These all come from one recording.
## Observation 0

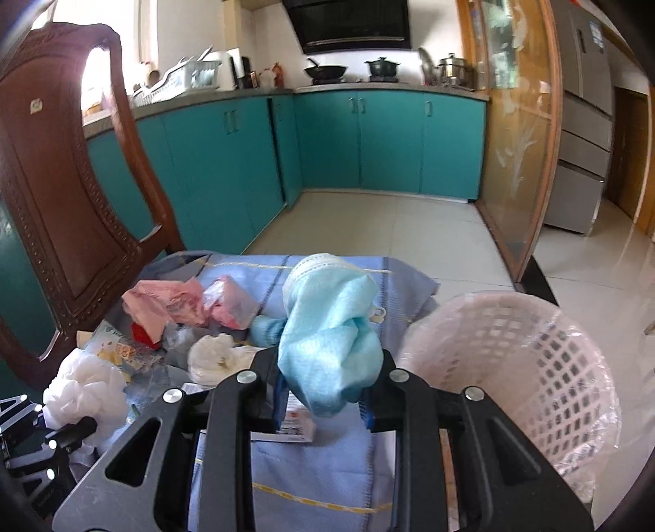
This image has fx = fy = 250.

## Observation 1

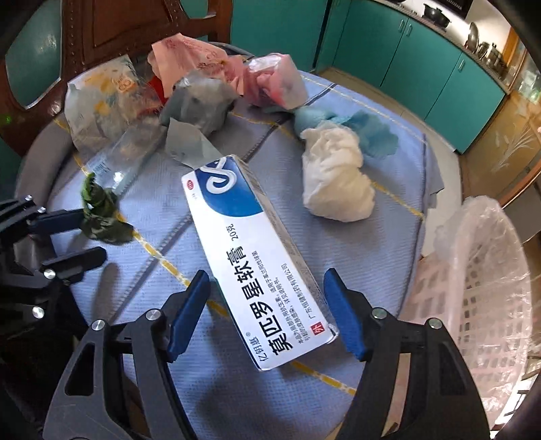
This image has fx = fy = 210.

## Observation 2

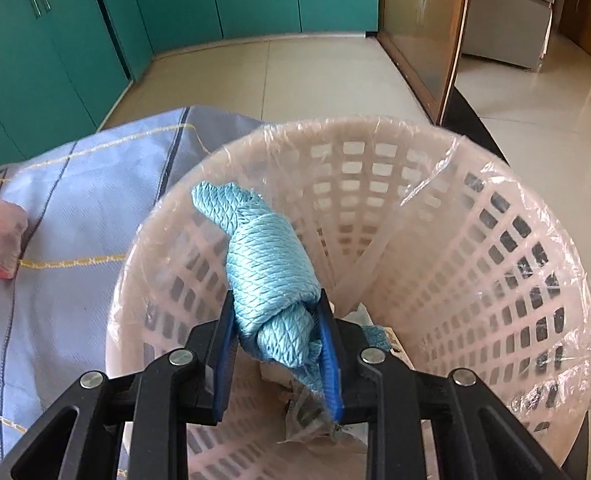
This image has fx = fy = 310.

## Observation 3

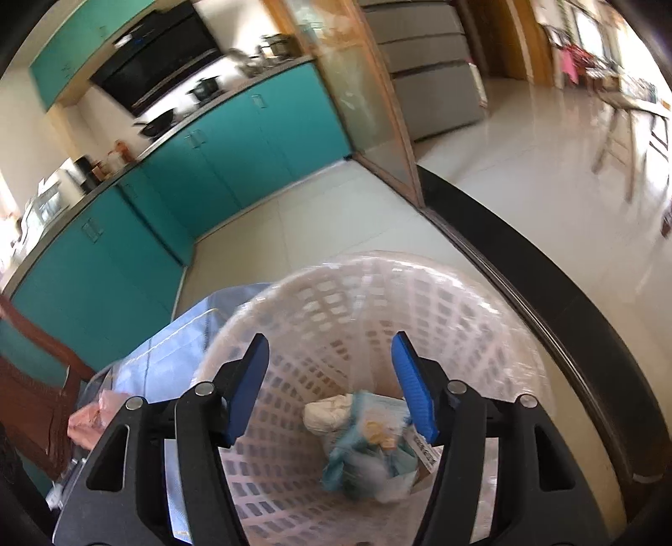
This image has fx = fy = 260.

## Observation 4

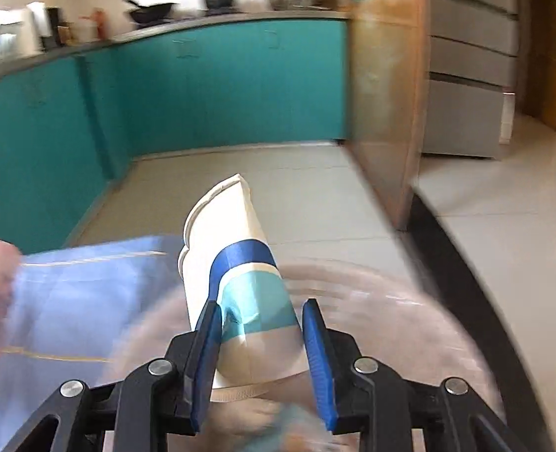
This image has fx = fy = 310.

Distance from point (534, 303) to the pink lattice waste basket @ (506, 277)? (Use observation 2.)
Approximately 0.04 m.

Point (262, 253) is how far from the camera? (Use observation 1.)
Approximately 0.11 m.

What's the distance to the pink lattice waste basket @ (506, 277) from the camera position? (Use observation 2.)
Approximately 0.20 m.

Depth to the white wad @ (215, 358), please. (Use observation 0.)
Approximately 0.21 m.

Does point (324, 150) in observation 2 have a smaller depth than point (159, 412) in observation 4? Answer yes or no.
No.

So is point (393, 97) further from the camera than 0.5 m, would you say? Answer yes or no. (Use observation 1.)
Yes.

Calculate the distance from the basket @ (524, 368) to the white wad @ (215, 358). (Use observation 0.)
Approximately 0.38 m.

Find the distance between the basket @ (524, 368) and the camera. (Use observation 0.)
Approximately 0.24 m.

